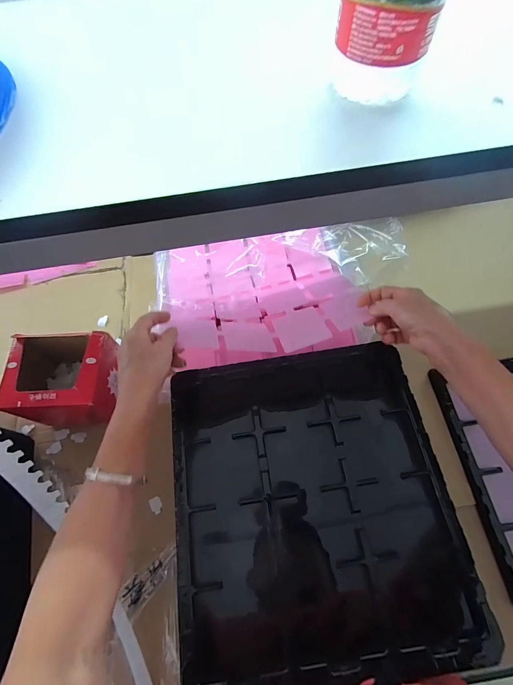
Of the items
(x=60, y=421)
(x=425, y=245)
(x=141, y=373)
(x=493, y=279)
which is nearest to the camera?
(x=141, y=373)

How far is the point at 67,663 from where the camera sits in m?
0.245

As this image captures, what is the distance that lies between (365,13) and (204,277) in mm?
500

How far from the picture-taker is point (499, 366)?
349 millimetres

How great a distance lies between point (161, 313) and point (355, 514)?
0.357 meters

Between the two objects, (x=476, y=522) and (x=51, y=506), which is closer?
(x=51, y=506)

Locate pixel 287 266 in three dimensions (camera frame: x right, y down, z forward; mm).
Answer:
(61, -151, 661)

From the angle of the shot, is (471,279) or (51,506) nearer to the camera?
(51,506)

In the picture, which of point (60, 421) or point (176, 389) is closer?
point (176, 389)

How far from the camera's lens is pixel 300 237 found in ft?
2.158

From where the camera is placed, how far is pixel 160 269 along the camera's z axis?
667 millimetres

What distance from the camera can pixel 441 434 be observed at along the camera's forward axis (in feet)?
1.934

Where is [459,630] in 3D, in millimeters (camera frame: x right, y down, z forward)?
(214, 303, 350)

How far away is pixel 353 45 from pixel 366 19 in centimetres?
1.4

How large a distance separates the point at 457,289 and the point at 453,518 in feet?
2.833

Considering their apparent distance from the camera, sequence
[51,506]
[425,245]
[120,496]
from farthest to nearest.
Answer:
[425,245] → [51,506] → [120,496]

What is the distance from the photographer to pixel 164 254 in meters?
0.684

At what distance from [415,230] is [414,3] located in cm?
108.0

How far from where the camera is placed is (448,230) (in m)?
1.046

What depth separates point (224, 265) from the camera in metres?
0.672

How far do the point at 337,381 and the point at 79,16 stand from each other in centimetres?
48.6

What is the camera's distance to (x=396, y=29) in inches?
7.58

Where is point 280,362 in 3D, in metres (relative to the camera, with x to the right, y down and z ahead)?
(0.035, 0.029, 0.493)
